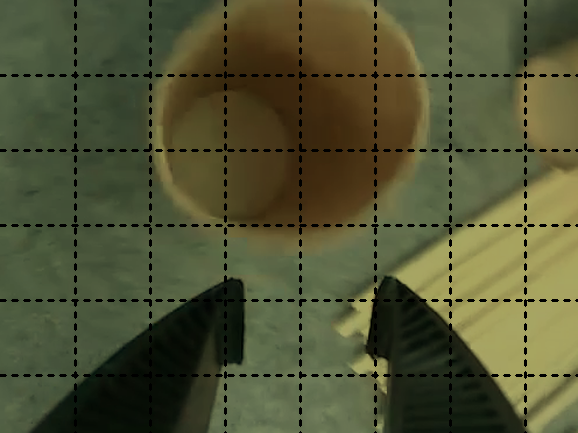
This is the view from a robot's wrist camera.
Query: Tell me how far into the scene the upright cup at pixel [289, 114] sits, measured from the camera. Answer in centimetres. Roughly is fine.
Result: 23 centimetres.
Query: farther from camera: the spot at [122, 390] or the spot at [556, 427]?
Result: The spot at [556, 427].
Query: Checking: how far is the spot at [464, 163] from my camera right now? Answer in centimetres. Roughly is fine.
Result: 26 centimetres.
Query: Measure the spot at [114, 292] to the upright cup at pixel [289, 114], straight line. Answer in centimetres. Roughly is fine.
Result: 11 centimetres.
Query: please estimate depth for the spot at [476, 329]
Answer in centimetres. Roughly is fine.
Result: 26 centimetres.
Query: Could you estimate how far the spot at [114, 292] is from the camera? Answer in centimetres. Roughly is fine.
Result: 22 centimetres.
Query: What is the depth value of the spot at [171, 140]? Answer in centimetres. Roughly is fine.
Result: 23 centimetres.
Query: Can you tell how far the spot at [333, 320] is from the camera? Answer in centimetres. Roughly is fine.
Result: 24 centimetres.
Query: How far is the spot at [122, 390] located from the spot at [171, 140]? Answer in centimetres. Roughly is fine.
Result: 15 centimetres.
